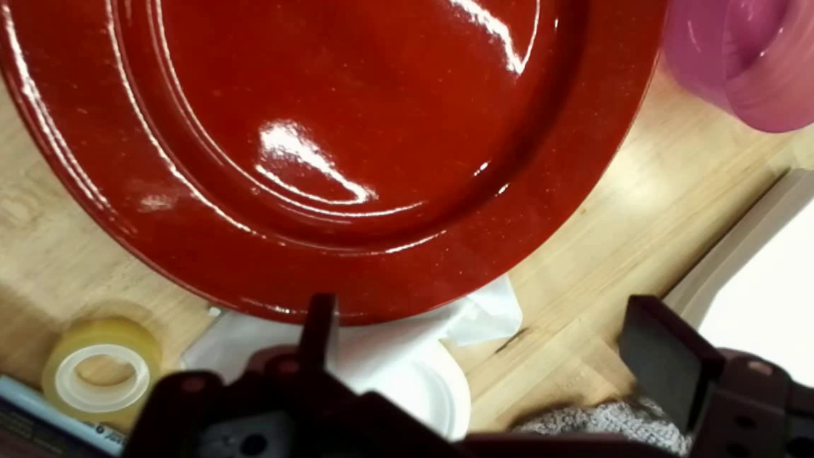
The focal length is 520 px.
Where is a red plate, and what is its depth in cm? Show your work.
Pixel: (357, 107)
Endpoints: (47, 162), (609, 162)
Apparent span = 609 - 47 = 562 px
Real span: about 23.2 cm
Distance from the camera = focal length * real span / apparent span = 520 * 23.2 / 562 = 21.5 cm
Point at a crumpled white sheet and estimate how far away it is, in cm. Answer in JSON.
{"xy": [481, 313], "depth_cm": 26.4}
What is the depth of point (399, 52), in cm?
21.6
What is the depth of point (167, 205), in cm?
19.4
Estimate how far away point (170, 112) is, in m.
0.190
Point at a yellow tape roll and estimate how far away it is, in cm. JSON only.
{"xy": [102, 366], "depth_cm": 22.2}
